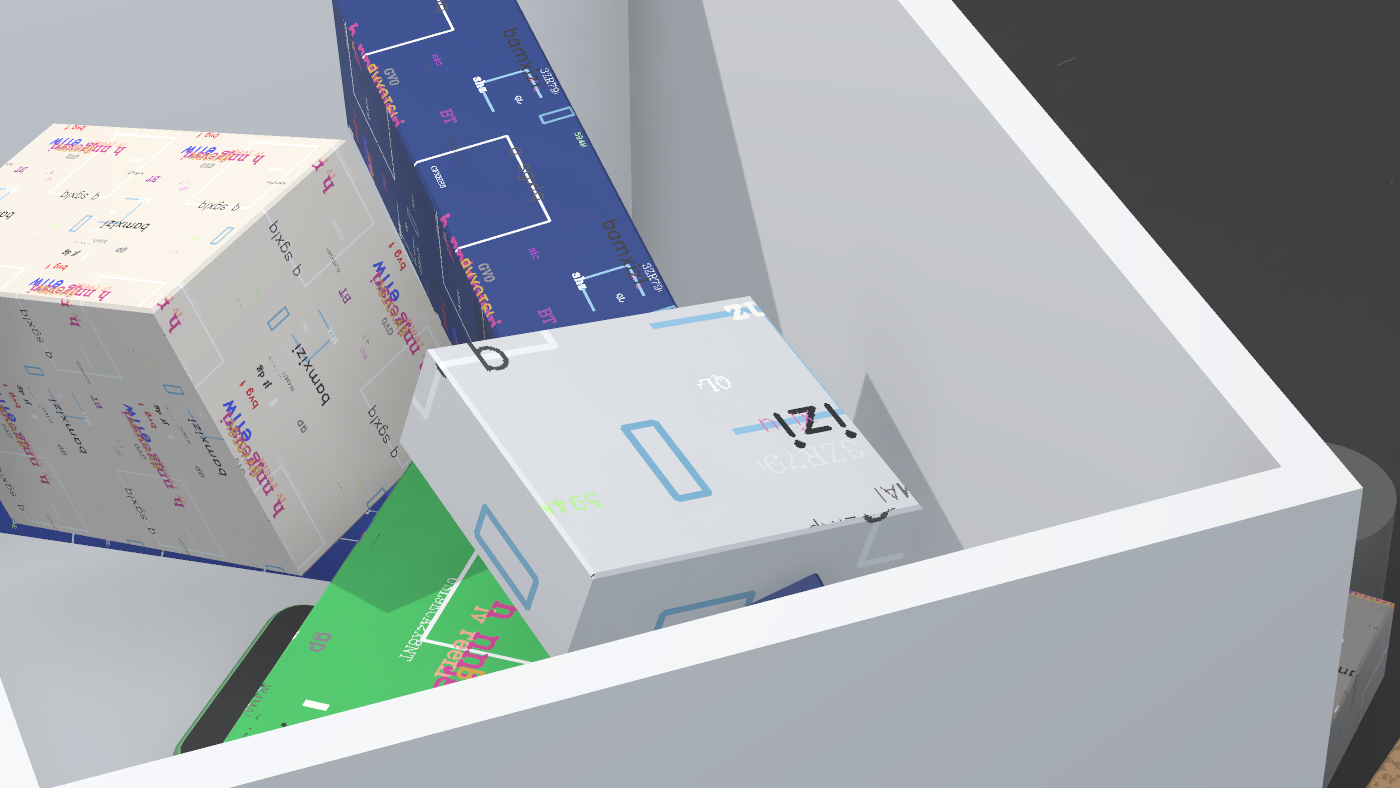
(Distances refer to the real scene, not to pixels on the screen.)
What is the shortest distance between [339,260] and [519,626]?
0.096m

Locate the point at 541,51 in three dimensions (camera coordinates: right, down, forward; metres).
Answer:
(-0.037, -0.080, 0.863)

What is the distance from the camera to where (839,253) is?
0.900m

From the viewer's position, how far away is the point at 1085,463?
0.783 meters

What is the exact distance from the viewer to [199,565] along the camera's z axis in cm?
100.5

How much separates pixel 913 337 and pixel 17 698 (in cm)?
26.6

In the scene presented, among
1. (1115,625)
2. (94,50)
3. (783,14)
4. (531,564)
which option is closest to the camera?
(1115,625)

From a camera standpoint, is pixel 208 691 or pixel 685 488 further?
pixel 208 691

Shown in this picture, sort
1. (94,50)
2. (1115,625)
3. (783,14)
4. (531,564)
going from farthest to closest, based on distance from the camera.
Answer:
(94,50), (783,14), (531,564), (1115,625)

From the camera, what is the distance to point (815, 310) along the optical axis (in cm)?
92.7

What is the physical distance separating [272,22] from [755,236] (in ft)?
0.467

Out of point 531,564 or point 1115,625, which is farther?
point 531,564

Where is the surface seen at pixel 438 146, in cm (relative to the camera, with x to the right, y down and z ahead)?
(-6.0, -5.7, 84.3)

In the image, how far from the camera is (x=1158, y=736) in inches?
27.82

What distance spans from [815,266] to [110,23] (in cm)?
19.9

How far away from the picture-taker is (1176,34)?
1223 millimetres

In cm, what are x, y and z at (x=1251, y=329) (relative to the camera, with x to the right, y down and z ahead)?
(16.4, -1.9, 109.4)

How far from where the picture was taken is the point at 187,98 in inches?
38.74

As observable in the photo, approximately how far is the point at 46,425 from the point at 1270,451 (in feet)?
0.981

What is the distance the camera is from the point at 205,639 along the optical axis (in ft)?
3.220

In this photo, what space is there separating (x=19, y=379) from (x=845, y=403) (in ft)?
0.686

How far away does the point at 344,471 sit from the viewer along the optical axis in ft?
2.698
